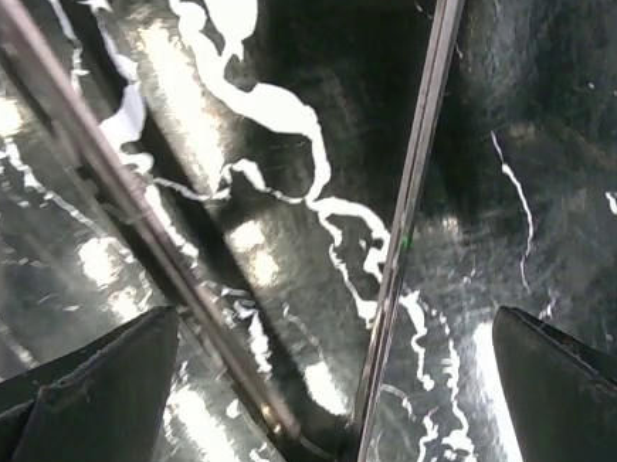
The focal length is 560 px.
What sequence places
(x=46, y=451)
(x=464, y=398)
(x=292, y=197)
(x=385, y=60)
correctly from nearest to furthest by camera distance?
(x=46, y=451), (x=385, y=60), (x=292, y=197), (x=464, y=398)

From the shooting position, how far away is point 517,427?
12.9 cm

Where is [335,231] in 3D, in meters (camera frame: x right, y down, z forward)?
(0.008, 0.000, 0.168)

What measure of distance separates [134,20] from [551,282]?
141 millimetres

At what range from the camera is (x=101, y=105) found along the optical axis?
15.7 centimetres

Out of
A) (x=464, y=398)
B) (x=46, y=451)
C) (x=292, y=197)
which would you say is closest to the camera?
(x=46, y=451)

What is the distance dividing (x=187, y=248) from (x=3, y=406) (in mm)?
94

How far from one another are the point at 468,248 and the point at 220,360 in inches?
3.72

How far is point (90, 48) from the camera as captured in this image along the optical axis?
15.0 cm

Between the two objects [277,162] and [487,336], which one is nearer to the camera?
[277,162]

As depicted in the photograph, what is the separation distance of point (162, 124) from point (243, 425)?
11.8cm

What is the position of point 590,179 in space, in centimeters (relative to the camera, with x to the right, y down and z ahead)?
(7.9, -1.5, 15.2)

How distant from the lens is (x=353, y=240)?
0.553 feet

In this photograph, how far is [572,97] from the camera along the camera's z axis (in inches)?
5.59

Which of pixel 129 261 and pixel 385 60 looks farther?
pixel 129 261

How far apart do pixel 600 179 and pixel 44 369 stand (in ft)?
0.474

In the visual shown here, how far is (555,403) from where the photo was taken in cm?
10.5

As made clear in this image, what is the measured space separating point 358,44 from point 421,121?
26mm

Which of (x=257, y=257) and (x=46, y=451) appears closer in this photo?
(x=46, y=451)

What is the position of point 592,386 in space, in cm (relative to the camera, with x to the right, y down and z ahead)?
(4.8, 2.6, 9.0)

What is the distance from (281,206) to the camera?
0.166m

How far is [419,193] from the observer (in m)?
0.159

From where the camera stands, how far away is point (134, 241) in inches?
6.98
